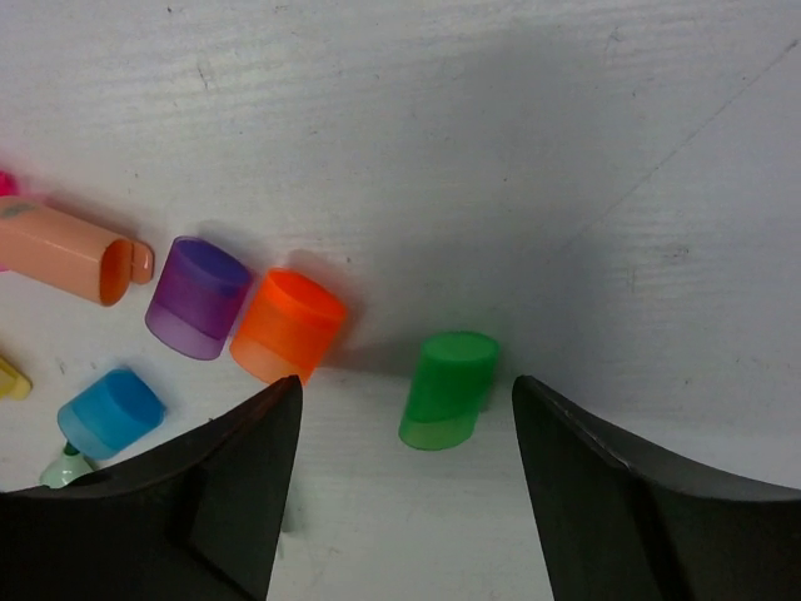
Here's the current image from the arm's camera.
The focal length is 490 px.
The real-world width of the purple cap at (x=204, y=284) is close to 0.024 m.
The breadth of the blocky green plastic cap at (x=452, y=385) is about 0.023 m.
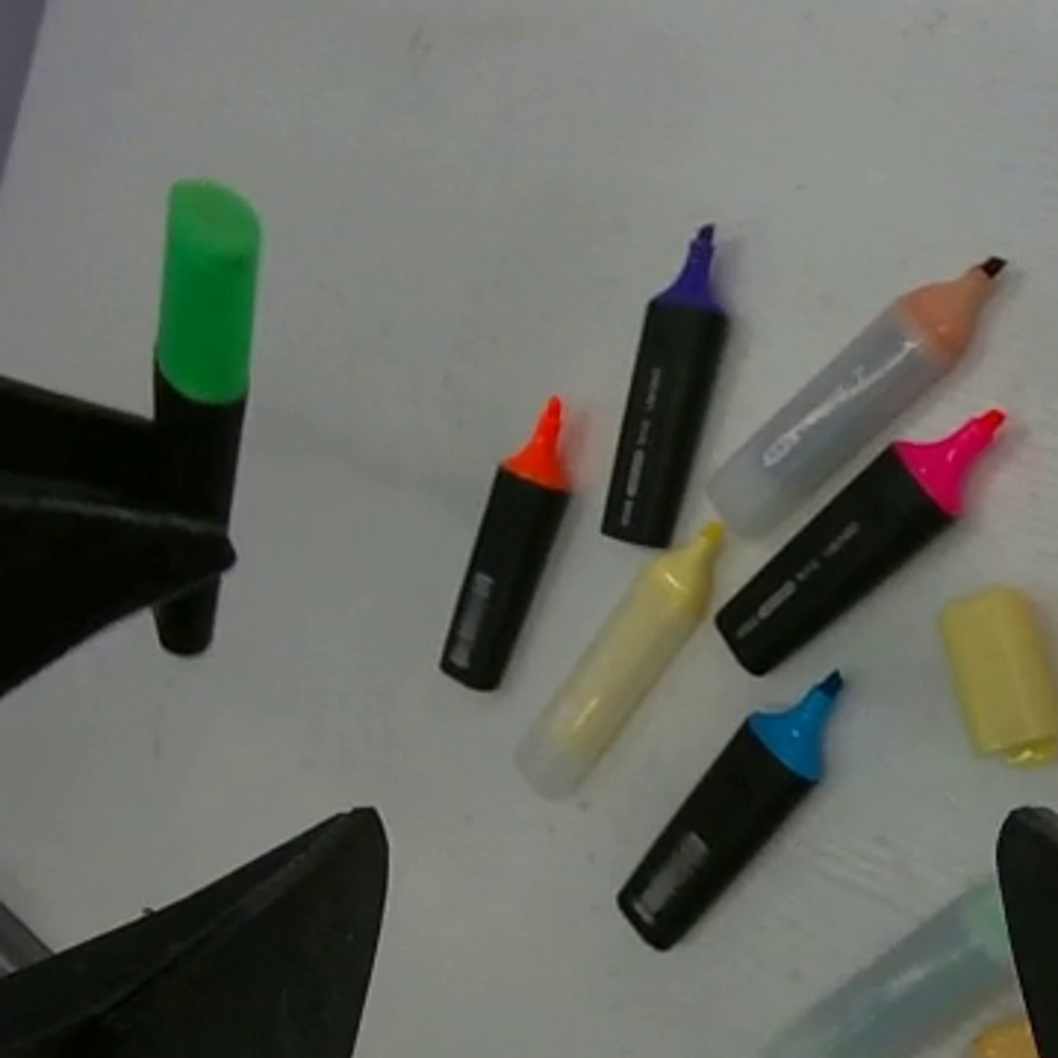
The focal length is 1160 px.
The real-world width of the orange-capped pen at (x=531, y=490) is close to 0.024 m.
